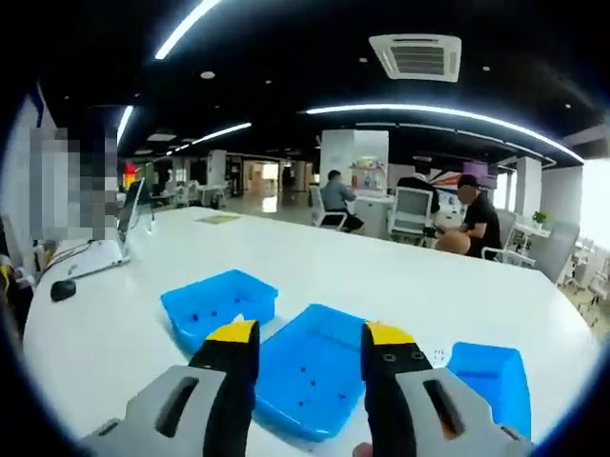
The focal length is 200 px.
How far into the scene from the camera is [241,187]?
455.2 centimetres

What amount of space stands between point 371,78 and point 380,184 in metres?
1.932

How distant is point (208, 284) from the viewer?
0.323m

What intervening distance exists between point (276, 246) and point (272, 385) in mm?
530

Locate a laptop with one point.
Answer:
(105, 243)

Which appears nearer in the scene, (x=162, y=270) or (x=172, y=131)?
(x=162, y=270)

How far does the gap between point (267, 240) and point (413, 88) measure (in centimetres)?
313.3

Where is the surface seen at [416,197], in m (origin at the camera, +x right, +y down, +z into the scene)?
(1.219, -0.370, 2.041)

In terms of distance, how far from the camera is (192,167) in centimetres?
447.1

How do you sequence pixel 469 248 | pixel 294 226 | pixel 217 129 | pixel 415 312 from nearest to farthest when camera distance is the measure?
pixel 415 312 < pixel 294 226 < pixel 469 248 < pixel 217 129

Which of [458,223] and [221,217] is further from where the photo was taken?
[458,223]

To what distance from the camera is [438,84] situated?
6.036 ft

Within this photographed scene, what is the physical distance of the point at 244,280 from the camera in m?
0.355

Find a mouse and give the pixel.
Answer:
[62, 288]

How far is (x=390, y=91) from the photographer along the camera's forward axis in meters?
2.483

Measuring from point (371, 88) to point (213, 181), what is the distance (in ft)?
12.992

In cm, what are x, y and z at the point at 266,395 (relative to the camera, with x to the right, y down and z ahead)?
(-4.8, 18.6, 16.6)

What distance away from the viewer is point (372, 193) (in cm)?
357.4

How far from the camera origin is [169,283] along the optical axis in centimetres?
37.5
